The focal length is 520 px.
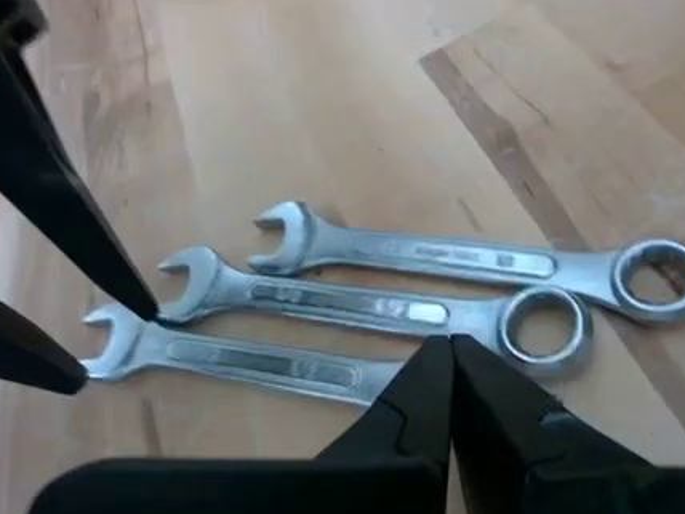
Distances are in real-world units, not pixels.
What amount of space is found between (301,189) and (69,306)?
87mm

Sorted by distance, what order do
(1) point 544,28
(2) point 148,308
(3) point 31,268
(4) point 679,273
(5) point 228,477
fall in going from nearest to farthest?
(5) point 228,477, (4) point 679,273, (2) point 148,308, (1) point 544,28, (3) point 31,268

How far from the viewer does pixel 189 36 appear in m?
0.238

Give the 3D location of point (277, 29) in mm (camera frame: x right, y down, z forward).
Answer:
(-26, -94, 217)

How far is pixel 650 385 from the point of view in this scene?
0.336ft

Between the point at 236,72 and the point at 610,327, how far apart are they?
169 mm

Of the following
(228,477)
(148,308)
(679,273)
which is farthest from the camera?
(148,308)

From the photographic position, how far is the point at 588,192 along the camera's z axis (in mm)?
129

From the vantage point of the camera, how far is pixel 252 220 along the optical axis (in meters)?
0.169

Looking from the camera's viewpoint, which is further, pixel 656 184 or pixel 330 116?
pixel 330 116

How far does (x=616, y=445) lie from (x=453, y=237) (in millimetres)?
85

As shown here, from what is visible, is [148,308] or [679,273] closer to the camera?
[679,273]

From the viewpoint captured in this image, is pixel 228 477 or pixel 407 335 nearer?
pixel 228 477

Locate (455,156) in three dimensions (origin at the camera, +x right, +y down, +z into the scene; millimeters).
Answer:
(34, -30, 152)

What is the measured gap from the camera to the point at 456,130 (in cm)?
15.6

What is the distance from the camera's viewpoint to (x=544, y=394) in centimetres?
7.2

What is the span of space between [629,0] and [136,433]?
7.73 inches

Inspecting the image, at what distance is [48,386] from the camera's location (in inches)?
4.94

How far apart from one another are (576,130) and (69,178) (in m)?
0.128

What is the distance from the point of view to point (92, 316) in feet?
0.567

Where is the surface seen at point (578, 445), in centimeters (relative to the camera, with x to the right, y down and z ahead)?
(2.8, 2.2, 5.8)

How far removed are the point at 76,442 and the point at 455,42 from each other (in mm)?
171

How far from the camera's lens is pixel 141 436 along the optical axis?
0.145 m
